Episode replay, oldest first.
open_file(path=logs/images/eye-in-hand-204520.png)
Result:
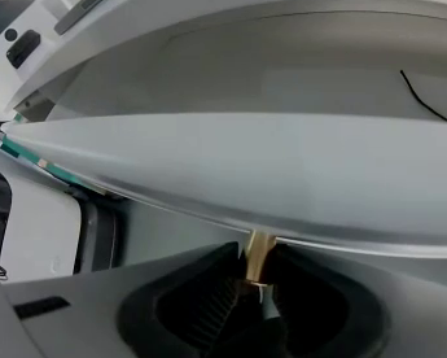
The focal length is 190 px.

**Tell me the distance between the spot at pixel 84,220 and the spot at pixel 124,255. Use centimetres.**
~26.6 cm.

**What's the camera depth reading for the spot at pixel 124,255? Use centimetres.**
~91.8 cm.

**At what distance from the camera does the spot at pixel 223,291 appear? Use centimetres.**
~9.8 cm.

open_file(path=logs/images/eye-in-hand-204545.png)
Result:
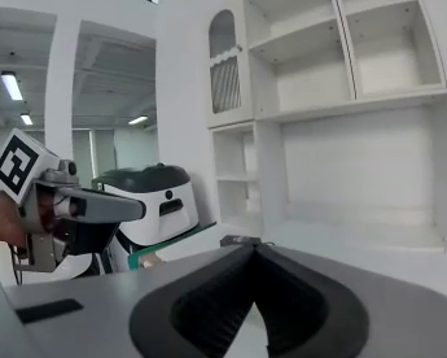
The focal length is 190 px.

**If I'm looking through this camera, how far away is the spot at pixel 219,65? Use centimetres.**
~85.7 cm.

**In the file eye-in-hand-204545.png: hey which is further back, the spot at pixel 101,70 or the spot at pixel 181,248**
The spot at pixel 101,70.

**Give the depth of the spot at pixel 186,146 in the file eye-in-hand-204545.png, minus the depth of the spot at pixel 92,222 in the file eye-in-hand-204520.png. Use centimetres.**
64.9 cm.

